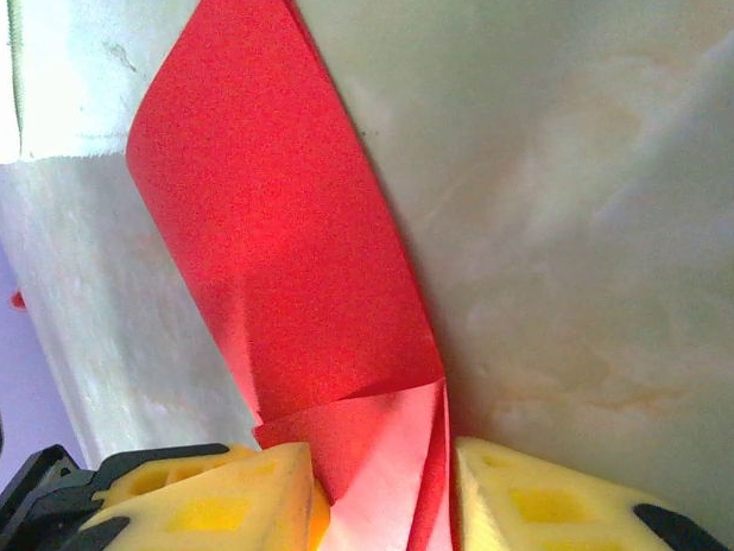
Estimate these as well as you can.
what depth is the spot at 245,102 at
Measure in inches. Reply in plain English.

4.5 inches, roughly.

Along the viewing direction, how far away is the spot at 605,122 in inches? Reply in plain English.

That's 2.4 inches.

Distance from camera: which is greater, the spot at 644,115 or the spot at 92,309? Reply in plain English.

Farther: the spot at 92,309

